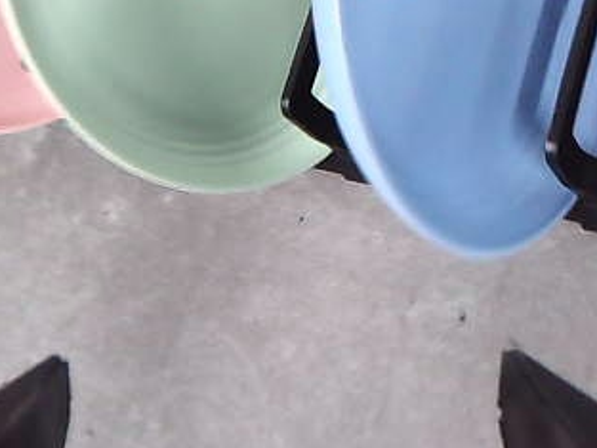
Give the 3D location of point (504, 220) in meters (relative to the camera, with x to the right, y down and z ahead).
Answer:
(0.078, -0.002, 0.328)

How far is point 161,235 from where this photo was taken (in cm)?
46.9

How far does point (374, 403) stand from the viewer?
1.291 ft

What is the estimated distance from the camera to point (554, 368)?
36.9cm

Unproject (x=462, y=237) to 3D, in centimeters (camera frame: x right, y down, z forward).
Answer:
(5.6, 0.4, 29.6)

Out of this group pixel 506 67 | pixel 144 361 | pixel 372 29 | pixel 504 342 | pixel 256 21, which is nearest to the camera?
pixel 372 29

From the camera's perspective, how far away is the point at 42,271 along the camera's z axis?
0.499m

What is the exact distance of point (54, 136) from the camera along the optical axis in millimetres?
527

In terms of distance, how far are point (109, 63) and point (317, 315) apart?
0.504 ft

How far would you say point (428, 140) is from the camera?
0.312m

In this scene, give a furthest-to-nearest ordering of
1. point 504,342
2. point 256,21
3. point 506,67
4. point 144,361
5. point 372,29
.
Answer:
point 144,361 → point 256,21 → point 504,342 → point 506,67 → point 372,29

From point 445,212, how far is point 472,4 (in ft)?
0.286

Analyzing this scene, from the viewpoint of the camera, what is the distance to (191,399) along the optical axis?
0.431m

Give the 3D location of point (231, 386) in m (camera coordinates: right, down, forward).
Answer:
(-0.033, 0.079, 0.423)

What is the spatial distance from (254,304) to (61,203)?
15.1 centimetres

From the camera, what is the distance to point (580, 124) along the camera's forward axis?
34.9cm

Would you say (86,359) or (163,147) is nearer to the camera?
(163,147)

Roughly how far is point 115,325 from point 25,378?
35.9 cm

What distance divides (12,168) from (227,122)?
0.198 m

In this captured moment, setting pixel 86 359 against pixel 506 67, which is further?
pixel 86 359

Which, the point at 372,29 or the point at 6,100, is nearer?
the point at 372,29

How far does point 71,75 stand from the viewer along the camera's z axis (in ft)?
1.154

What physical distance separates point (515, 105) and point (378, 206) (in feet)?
0.299
